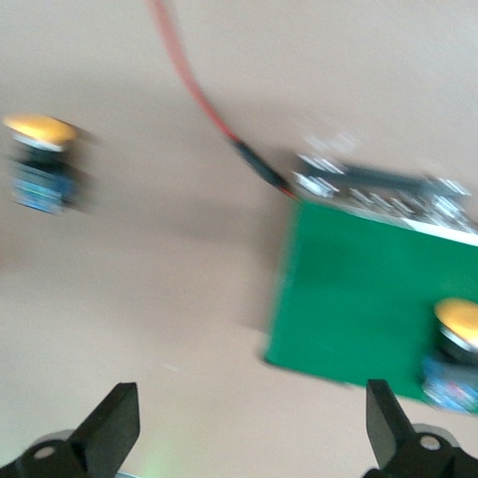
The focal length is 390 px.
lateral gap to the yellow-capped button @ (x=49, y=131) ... Left by 7.1 inches.
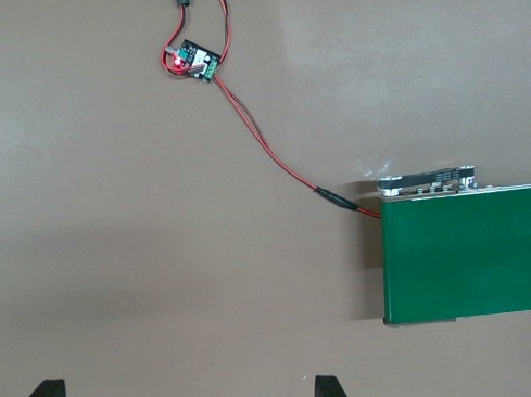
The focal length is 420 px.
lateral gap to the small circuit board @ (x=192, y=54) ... Left by 0.9 inches.
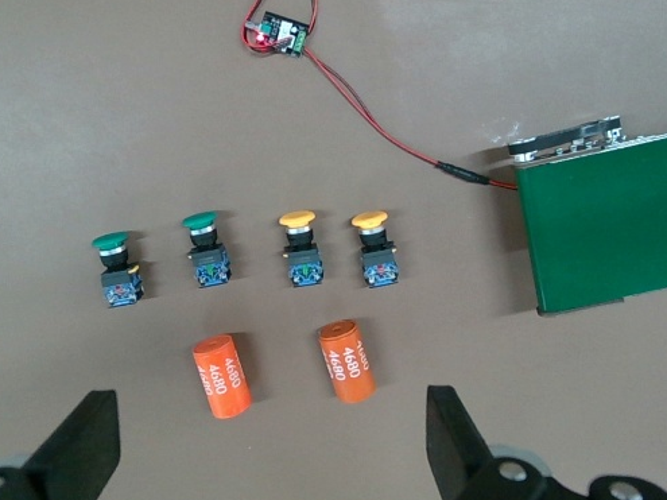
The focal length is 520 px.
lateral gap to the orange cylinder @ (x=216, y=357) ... Left by 3.6 inches.
